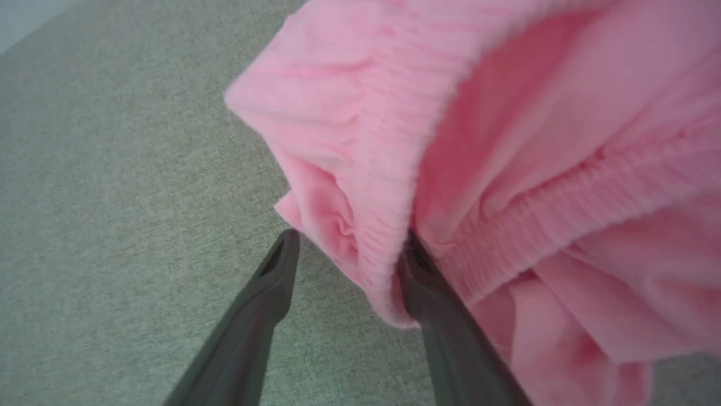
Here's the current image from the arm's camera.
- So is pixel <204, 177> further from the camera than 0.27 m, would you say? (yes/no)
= no
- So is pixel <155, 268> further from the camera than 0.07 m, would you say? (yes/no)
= yes
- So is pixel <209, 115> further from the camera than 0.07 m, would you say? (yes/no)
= yes
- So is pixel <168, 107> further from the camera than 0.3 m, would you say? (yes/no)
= no
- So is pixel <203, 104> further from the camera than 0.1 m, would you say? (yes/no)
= yes
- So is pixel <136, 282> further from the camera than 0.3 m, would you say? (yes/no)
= no
